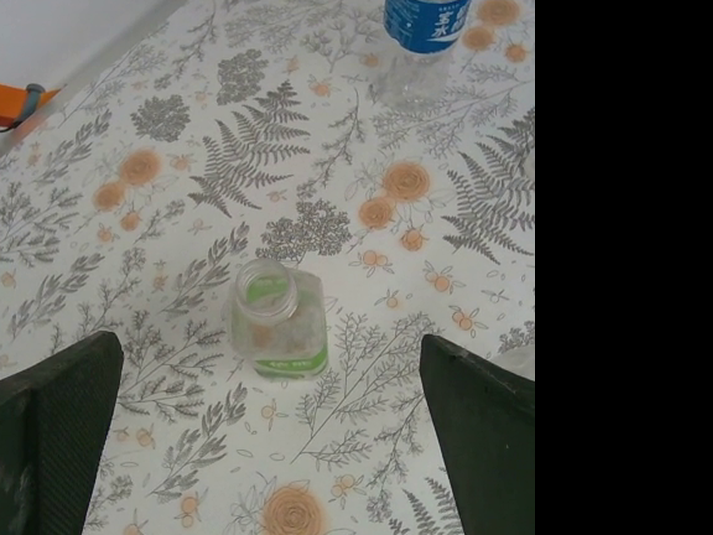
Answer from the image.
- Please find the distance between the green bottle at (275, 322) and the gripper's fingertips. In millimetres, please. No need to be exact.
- The green bottle at (275, 322) is 107 millimeters away.
